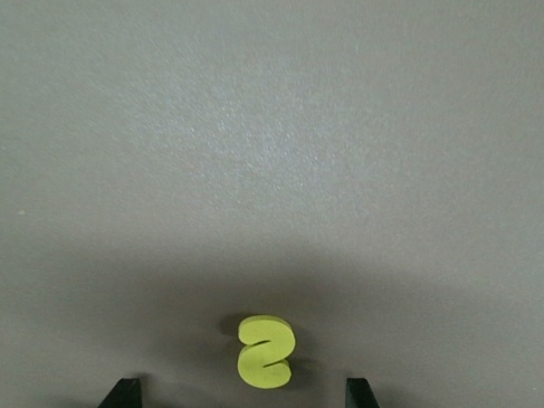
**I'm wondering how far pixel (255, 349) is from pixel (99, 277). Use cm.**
approx 6.2 cm

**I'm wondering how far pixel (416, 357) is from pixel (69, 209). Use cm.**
approx 13.8 cm

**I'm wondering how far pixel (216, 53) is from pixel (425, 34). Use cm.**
approx 7.5 cm

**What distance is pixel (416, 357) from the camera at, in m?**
Estimated at 0.157 m.

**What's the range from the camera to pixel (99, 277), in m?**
0.155 m, roughly.

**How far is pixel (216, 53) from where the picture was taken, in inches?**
6.2 in, roughly.

